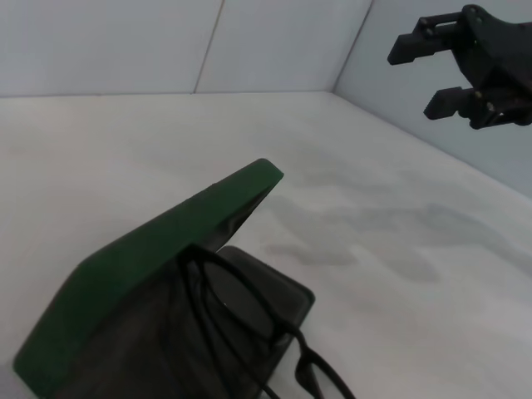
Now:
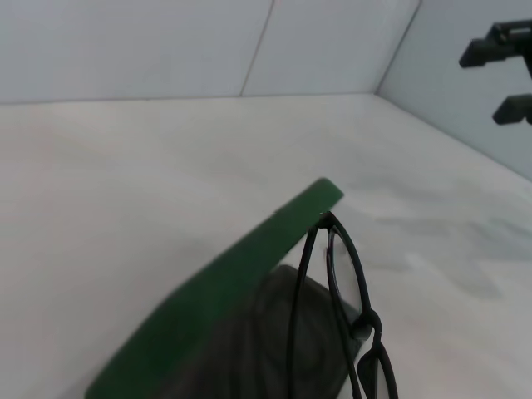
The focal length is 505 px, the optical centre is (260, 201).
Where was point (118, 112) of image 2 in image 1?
[65, 106]
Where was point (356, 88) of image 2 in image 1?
[312, 86]
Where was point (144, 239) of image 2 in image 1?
[83, 227]
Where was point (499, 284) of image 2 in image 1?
[438, 268]
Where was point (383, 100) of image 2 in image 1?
[339, 98]
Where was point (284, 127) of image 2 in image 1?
[237, 123]
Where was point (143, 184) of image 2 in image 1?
[86, 175]
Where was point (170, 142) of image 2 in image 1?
[117, 135]
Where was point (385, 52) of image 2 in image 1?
[339, 52]
